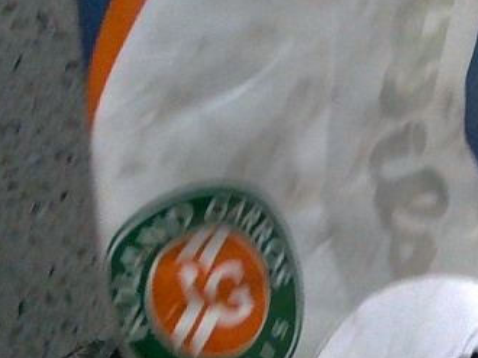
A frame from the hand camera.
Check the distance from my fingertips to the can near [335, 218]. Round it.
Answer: 3 cm
